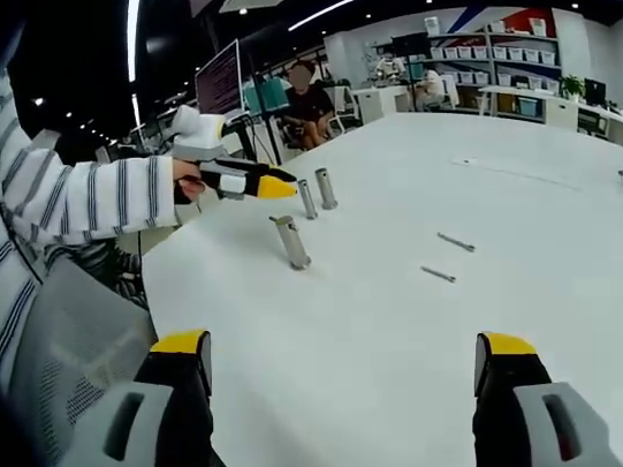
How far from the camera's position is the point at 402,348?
173 millimetres

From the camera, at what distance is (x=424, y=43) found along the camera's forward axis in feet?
8.55

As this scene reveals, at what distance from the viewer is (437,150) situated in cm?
50.2

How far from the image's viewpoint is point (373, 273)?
0.25 meters

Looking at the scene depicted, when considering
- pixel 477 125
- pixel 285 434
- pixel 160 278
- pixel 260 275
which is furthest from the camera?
pixel 477 125

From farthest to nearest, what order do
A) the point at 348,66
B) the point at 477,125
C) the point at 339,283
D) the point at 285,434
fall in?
the point at 348,66 → the point at 477,125 → the point at 339,283 → the point at 285,434

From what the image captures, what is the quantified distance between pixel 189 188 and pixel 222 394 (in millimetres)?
265

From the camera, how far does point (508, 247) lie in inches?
8.37

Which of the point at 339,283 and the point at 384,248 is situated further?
the point at 384,248

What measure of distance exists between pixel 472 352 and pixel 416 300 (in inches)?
2.99

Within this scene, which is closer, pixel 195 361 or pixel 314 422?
pixel 195 361

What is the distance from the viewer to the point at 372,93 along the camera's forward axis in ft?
9.82

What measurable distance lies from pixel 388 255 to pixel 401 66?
177.53 inches

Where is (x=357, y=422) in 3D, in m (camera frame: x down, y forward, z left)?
(0.136, 0.133, -0.030)

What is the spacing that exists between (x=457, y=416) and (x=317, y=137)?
2247 millimetres

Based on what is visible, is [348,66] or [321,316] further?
[348,66]

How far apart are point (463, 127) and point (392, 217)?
1.906ft

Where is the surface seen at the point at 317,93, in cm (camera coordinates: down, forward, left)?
(-135.6, 210.2, -3.5)

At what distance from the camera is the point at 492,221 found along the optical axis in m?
0.26

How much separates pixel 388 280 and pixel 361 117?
364.3 centimetres

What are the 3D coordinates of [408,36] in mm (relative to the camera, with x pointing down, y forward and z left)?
(-3077, 2644, -1436)

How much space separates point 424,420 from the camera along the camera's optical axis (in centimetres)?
11.8

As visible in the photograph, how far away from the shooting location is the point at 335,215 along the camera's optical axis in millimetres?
376
